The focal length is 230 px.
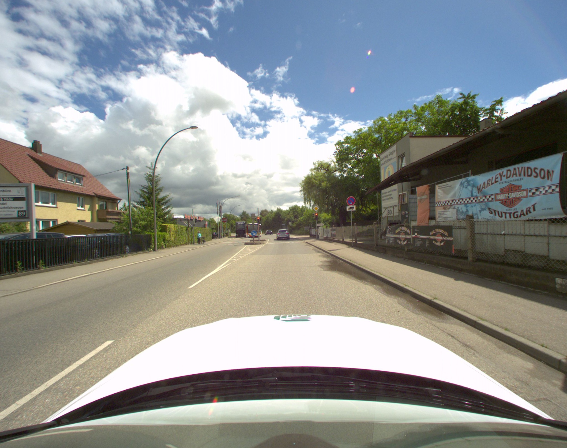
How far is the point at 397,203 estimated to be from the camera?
63.8 ft

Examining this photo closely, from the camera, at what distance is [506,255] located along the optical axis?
6026 millimetres

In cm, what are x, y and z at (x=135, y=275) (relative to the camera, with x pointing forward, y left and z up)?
(842, 540, -187)

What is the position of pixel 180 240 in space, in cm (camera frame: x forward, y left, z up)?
(2384, 1066, -168)

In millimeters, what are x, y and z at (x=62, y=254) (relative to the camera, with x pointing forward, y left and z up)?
(11823, 11198, -1511)

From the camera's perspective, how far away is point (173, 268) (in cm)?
965

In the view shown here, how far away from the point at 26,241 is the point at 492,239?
644 inches

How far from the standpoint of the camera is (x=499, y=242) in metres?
6.20

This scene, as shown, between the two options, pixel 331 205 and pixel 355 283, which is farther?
pixel 331 205

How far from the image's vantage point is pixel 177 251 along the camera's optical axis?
62.1 feet

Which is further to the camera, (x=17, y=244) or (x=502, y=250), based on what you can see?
(x=17, y=244)

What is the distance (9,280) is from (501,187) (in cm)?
1592

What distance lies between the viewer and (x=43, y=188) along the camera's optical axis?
23198 millimetres

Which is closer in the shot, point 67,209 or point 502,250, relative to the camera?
point 502,250

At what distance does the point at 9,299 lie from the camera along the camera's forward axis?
5.96 m

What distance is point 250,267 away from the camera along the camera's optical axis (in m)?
9.10

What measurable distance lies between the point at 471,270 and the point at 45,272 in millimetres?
15190

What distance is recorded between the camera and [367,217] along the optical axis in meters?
36.8

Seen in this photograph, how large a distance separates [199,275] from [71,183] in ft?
98.0

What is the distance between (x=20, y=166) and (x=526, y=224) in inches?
1419

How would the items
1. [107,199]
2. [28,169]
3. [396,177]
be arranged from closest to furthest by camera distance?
[396,177] < [28,169] < [107,199]

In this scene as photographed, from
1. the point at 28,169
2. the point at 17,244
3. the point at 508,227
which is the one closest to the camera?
the point at 508,227

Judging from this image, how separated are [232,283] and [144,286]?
260cm
